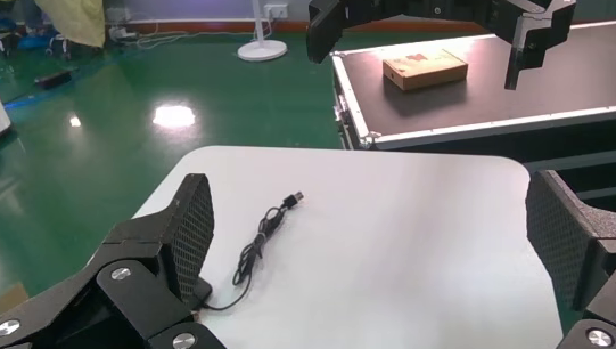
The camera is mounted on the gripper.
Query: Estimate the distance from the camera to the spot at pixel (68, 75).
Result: 3.18 m
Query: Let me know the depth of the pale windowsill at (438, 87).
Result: not found
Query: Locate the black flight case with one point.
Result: (559, 88)
